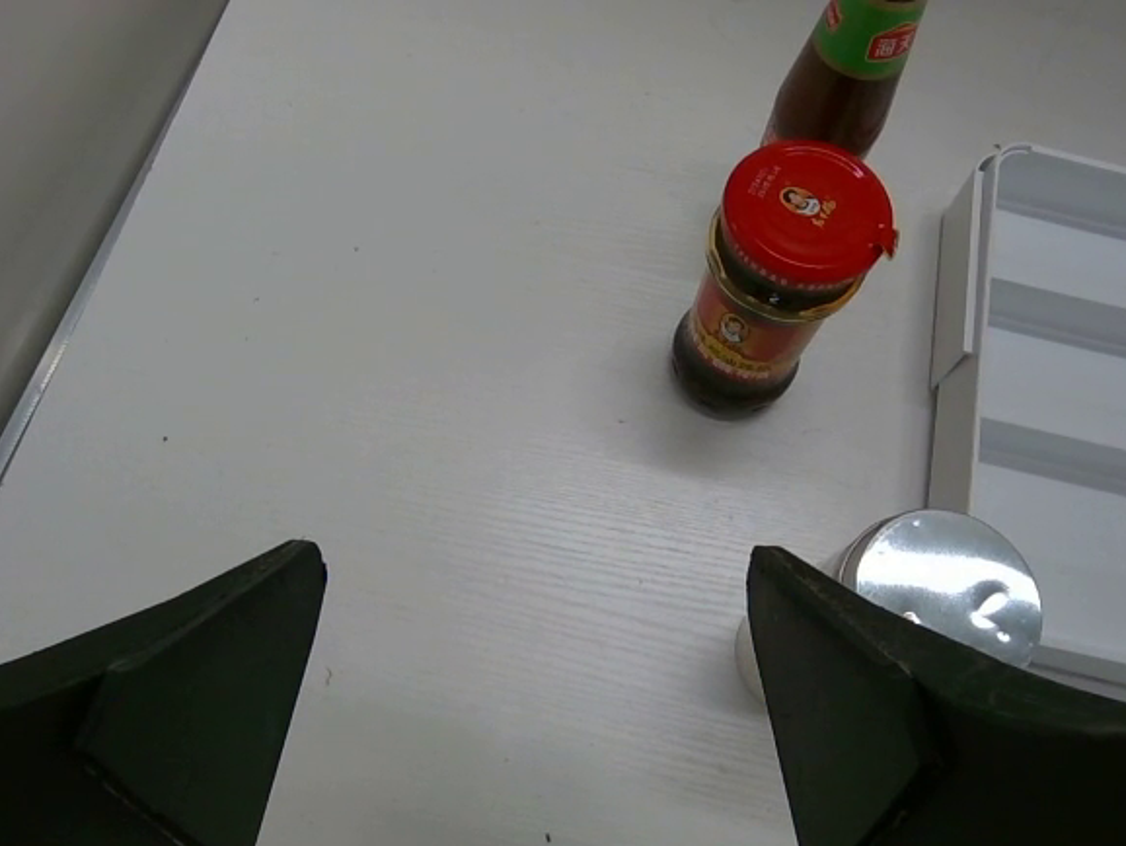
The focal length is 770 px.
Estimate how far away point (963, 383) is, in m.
0.38
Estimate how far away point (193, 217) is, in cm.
44.2
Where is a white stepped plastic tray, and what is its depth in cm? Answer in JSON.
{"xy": [1064, 342], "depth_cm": 42.0}
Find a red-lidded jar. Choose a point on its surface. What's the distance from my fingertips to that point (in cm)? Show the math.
Where the fingertips would meet: pixel (530, 561), depth ~ 14.9 cm
Red-lidded jar: pixel (803, 219), depth ~ 28.7 cm
Forward = object depth - fingertip depth = 28.7 - 14.9 = 13.8 cm
Right of the fingertips ~ 9.8 cm
Down from the fingertips ~ -11.3 cm
Total distance = sqrt(forward**2 + right**2 + down**2) = sqrt(13.8**2 + 9.8**2 + (-11.3)**2) = 20.4 cm
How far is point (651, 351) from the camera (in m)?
0.42
